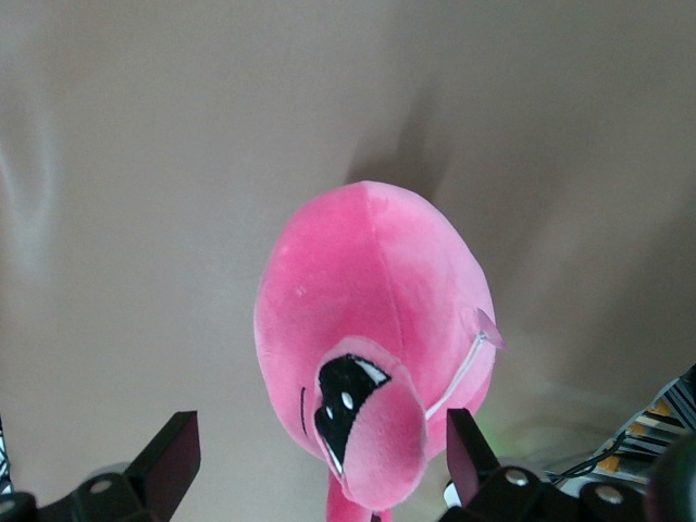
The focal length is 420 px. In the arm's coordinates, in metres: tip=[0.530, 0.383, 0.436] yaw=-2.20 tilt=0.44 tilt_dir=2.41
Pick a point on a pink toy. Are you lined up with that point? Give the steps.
Pink toy: pixel (377, 337)
Spot straight below the gripper: (324, 399)
Gap right in the picture ≈ 0.022 m
Gap up in the picture ≈ 0.009 m
Picture right, in the arm's axes = (cos(yaw), sin(yaw)) = (cos(-2.20), sin(-2.20)) = (-0.589, -0.808)
Picture up, in the arm's axes = (-sin(yaw), cos(yaw)) = (0.808, -0.589)
Move = gap right * picture right + gap up * picture up = 0.022 * (-0.589, -0.808) + 0.009 * (0.808, -0.589) = (-0.006, -0.023) m
New position = tip + move = (0.530, 0.383) + (-0.006, -0.023) = (0.524, 0.360) m
Length of the move = sqrt((-0.006)^2 + (-0.023)^2) = 0.024 m
Lined up (within 0.02 m)? 0.024 >= 0.02, so no
